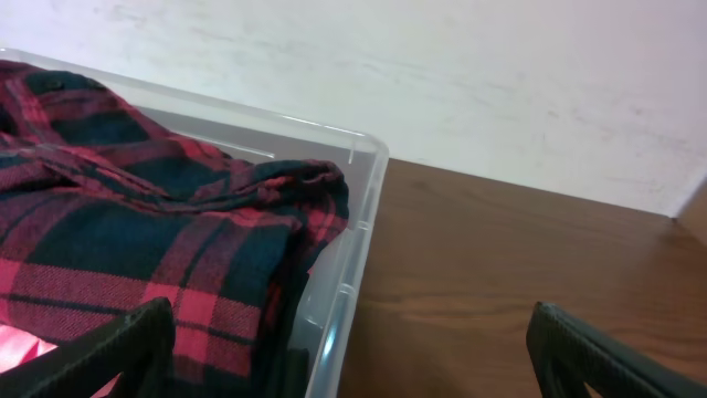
how far away is the plaid shirt @ <144, 243> from the camera in this shot
(Unit: centimeters) Answer in a sentence.
The plaid shirt @ <144, 243> lies at roughly 15.3 centimeters from the camera.

Find the distance between pixel <285, 156> and the camera. (Unit: centimeters) Answer in a sentence.
From where the picture was taken, pixel <285, 156> is about 33.0 centimeters away.

Say how far the plaid shirt @ <144, 243> is from the white wall @ <498, 76>. (Unit: centimeters) Answer in a sentence.
The 3D distance between the plaid shirt @ <144, 243> and the white wall @ <498, 76> comes to 54.6 centimeters.

Find the depth of the white wall @ <498, 76>. (Unit: centimeters) Answer in a sentence.
Along the camera's viewing axis, the white wall @ <498, 76> is 54.7 centimeters out.

